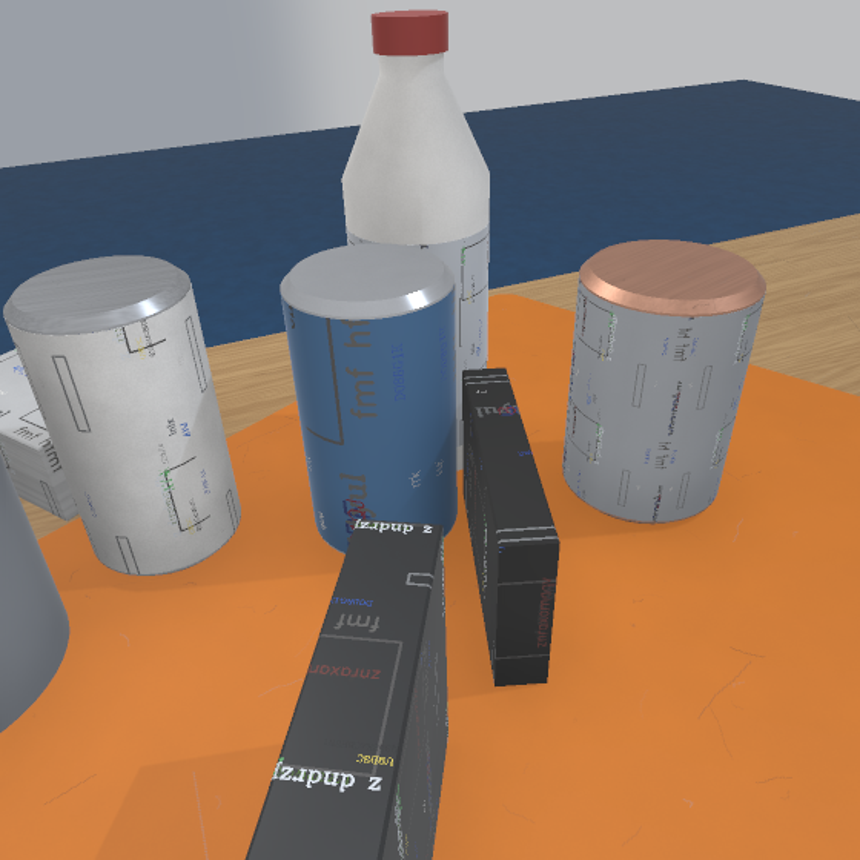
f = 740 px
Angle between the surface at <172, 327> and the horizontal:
90 deg
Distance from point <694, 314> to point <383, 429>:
12.4 cm
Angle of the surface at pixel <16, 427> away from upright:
89 deg
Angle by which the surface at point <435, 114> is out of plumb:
26 deg
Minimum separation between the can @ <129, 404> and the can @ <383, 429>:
3.4 cm
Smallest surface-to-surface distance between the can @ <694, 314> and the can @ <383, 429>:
5.5 cm
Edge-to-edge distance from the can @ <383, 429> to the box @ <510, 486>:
0.4 cm
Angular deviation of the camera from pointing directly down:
56 deg
